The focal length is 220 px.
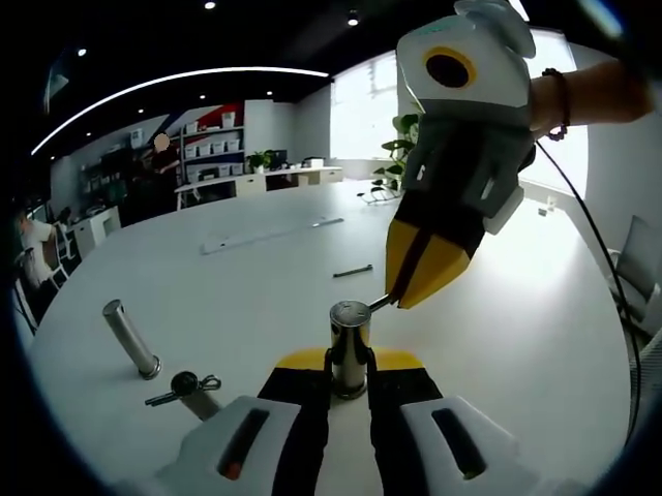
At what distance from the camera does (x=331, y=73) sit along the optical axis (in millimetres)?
3539

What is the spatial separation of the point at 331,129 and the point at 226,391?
15.833 ft

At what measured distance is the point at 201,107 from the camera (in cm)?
364.7

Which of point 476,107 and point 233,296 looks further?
point 233,296

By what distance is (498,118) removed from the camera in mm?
85

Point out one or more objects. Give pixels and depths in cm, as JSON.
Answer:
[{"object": "loose cotter pin", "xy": [352, 271], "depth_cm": 26.6}, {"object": "white power strip", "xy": [270, 234], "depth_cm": 40.0}, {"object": "upright metal pin", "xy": [351, 333], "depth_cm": 9.6}]

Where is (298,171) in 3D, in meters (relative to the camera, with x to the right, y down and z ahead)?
(-0.731, -1.284, 3.255)

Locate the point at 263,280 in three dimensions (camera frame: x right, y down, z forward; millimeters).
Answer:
(-97, 34, 247)

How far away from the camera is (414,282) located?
0.12m

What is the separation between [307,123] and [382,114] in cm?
248.6

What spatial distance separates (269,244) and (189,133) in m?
5.54

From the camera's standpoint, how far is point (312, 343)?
162mm

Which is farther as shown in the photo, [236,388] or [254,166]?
[254,166]

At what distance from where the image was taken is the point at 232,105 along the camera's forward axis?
160.87 inches

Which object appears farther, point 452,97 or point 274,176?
point 274,176

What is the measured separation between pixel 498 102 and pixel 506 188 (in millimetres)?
48

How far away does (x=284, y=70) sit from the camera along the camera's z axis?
2.90 meters

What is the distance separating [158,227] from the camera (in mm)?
483
